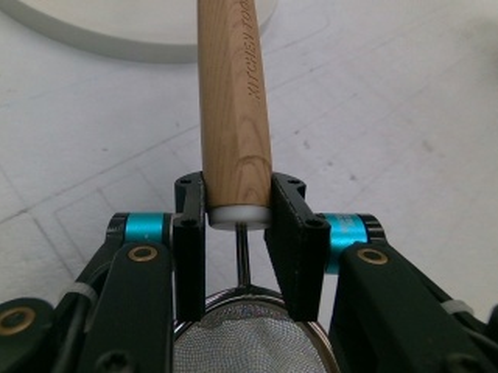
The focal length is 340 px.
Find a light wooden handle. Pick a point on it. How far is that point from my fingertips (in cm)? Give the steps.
Where the fingertips would meet: at (234, 205), depth ≈ 11.2 cm
Light wooden handle: at (232, 90), depth ≈ 8.8 cm
Forward = object depth − fingertip depth = 8.8 − 11.2 = -2.4 cm
Right of the fingertips ≈ -0.3 cm
Down from the fingertips ≈ -3.1 cm
Total distance = √(forward² + right² + down²) = √((-2.4)² + (-0.3)² + (-3.1)²) = 3.9 cm
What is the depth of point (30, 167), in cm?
13.5
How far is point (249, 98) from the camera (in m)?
0.088
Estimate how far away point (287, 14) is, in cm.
26.2
